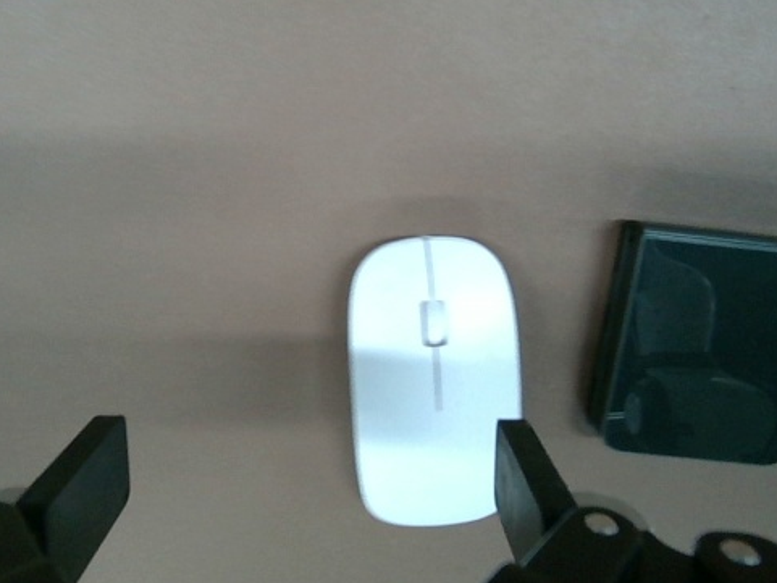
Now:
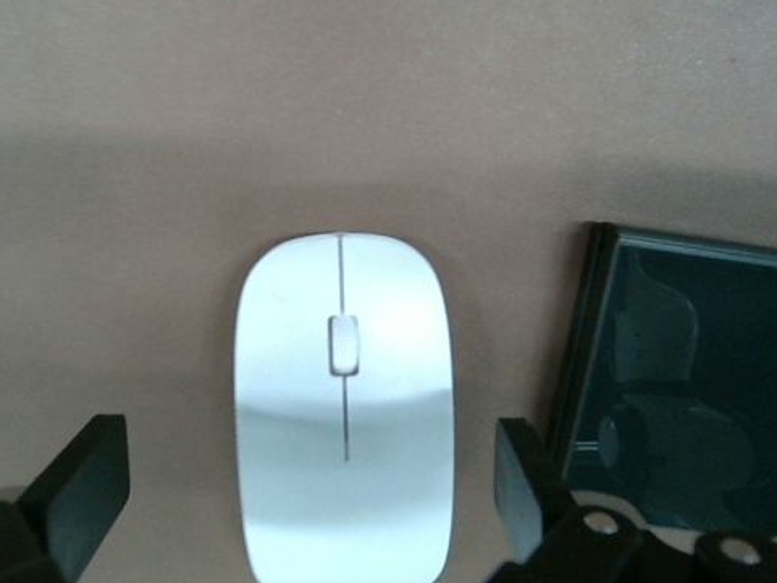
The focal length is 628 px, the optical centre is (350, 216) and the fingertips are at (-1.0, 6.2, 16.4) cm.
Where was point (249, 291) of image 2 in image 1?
[357, 283]
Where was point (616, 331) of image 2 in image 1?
[641, 312]
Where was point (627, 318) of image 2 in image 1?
[652, 299]
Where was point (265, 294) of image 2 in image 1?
[371, 285]
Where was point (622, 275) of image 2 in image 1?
[648, 263]
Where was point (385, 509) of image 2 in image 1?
[467, 446]
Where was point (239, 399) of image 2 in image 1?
[354, 361]
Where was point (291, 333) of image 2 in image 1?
[392, 314]
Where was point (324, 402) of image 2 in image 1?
[419, 366]
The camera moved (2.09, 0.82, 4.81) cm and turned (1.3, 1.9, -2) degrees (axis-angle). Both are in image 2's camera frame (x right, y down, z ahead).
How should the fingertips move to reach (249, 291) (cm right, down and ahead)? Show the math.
In image 1: (357, 283)
Lens distortion: small
Without the rotation = (357, 283) rotated by (-1.3, -1.9, 2) degrees = (334, 297)
Disparity in x = 334 - 249 = 85 px
Pixels from centre = 334 - 350 = -16 px
Depth = (focal length × move right - pixels from centre × move ahead) / disparity = (628 × 2.09 - (-16) × 4.81) / 85 = (1312.52 - (-76.96)) / 85 = 1389.48 / 85 = 16.3 cm
Right of the camera = (x - centre x) × depth / focal length = (249 - 350) × 16.3 / 628 = -2.6 cm
Down from the camera = (y - centre y) × depth / focal length = (291 - 216) × 16.3 / 628 = 1.9 cm
Offset = (right, down, depth) - fingertips = (-2.6, 1.9, 16.3) - (-1.0, 6.2, 16.4) = (-1.6, -4.3, -0.1) cm
Would the fingertips close on that exact spot? no
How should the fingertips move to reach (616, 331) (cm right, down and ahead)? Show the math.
In image 1: (641, 312)
Lens distortion: small
Without the rotation = (641, 312) rotated by (-1.3, -1.9, 2) degrees = (613, 335)
Disparity in y = 335 - 331 = 4 px, too small to triangulate
Depth ≈ 16.5 cm
Right of the camera = (x - centre x) × depth / focal length = (616 - 350) × 16.5 / 628 = 7.0 cm
Down from the camera = (y - centre y) × depth / focal length = (331 - 216) × 16.5 / 628 = 3.0 cm
Offset = (right, down, depth) - fingertips = (7.0, 3.0, 16.5) - (-1.0, 6.2, 16.4) = (8.0, -3.2, 0.1) cm
Would the fingertips close on that exact spot? no
